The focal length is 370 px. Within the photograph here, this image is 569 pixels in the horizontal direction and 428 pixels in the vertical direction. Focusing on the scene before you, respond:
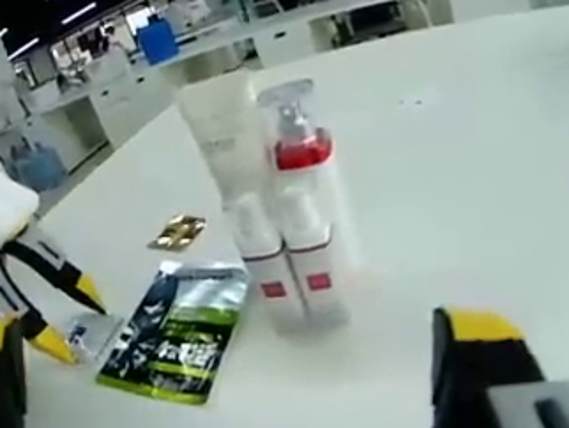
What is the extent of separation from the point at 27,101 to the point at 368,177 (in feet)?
12.91

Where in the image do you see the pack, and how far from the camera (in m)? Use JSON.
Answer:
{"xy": [181, 342], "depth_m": 0.293}

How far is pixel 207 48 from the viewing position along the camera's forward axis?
2.45 meters

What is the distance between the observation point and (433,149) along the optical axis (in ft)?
1.41

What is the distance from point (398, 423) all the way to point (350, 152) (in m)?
0.36

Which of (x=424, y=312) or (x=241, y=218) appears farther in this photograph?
(x=424, y=312)

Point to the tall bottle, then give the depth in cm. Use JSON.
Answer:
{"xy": [234, 165], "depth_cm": 25.7}

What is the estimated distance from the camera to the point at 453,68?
630mm

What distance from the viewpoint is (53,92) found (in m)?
3.10

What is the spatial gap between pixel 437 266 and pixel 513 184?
0.13m

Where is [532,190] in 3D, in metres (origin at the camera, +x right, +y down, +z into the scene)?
(0.247, -0.012, 0.307)

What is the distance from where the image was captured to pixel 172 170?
631mm

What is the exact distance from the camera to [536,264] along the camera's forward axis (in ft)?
0.79

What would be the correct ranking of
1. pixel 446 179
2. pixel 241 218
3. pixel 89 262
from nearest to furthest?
pixel 241 218, pixel 446 179, pixel 89 262

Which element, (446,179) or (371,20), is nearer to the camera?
(446,179)

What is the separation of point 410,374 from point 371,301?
0.07 meters

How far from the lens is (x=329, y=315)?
26.5 cm

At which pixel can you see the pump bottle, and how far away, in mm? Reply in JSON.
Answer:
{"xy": [303, 206], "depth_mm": 221}

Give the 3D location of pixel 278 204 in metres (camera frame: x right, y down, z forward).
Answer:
(-0.004, -0.006, 0.223)

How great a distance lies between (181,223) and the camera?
1.524 ft
